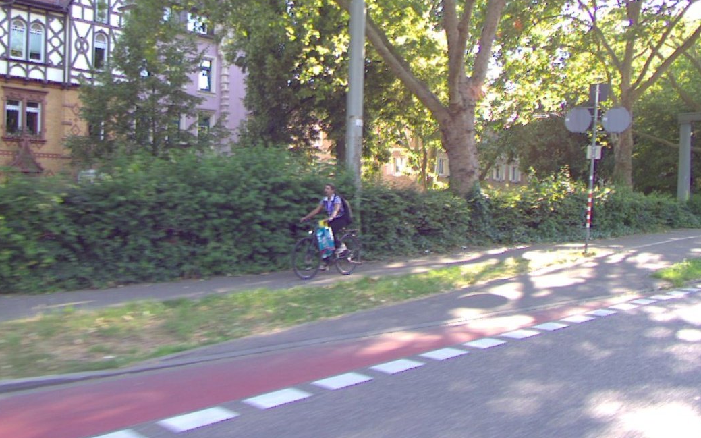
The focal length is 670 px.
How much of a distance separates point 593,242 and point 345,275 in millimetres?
9878

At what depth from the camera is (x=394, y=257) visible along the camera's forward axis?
14.1m

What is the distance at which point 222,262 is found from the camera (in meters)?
11.0

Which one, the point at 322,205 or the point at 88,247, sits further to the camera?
the point at 322,205

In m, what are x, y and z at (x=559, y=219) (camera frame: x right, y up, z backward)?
(5.83, 0.02, -20.42)

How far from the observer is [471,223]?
17.6 metres

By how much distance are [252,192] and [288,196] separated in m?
0.99

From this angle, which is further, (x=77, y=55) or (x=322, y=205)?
(x=77, y=55)

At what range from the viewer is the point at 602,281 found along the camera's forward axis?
12.4 m

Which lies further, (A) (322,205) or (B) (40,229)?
(A) (322,205)

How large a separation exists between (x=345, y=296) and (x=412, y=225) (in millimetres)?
6125

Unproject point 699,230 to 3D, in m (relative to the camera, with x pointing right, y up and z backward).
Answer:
(11.78, -0.34, -25.45)

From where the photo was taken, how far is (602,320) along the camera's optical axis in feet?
28.9

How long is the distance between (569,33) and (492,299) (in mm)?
25482

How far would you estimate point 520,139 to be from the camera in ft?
157

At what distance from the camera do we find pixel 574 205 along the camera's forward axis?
68.8ft

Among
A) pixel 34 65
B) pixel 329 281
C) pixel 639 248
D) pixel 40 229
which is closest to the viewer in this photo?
pixel 40 229

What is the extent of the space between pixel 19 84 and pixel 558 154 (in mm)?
35541

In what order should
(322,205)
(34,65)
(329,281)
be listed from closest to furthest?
(329,281) < (322,205) < (34,65)

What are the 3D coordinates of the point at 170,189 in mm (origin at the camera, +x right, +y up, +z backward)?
(-2873, 438, -10388)

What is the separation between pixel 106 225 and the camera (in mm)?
9441

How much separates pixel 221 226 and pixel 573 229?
12.8 meters

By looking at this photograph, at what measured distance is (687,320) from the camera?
8.92 m
